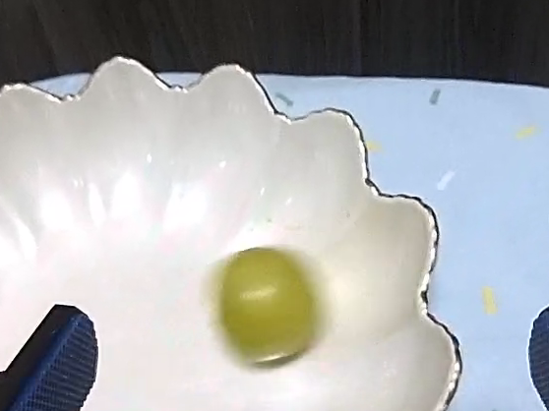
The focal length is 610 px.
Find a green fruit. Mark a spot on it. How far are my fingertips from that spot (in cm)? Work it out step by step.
Where the fingertips would meet: pixel (316, 307), depth: about 12.9 cm
Green fruit: pixel (267, 306), depth: about 24.4 cm
Forward = object depth - fingertip depth = 24.4 - 12.9 = 11.5 cm
Right of the fingertips: about -1.9 cm
Down from the fingertips: about 3.2 cm
Straight-line distance = sqrt(forward^2 + right^2 + down^2) = sqrt(11.5^2 + (-1.9)^2 + 3.2^2) = 12.1 cm
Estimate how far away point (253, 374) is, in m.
0.250
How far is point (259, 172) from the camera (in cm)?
29.2
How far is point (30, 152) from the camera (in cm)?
29.5
